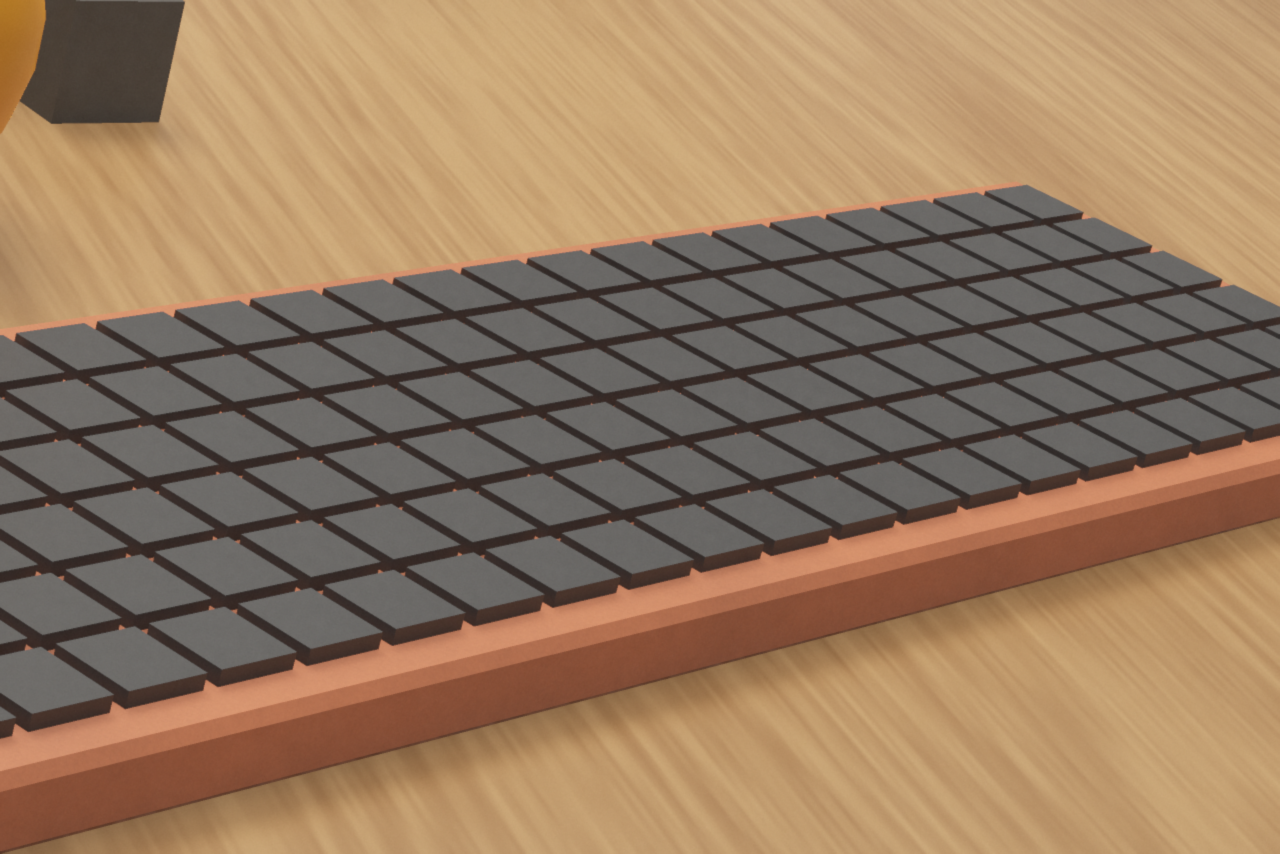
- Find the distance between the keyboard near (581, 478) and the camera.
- 780 millimeters
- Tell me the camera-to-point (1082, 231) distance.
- 985 millimeters
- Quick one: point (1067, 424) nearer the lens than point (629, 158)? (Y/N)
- Y
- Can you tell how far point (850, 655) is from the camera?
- 782 millimeters
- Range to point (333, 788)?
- 686 millimeters
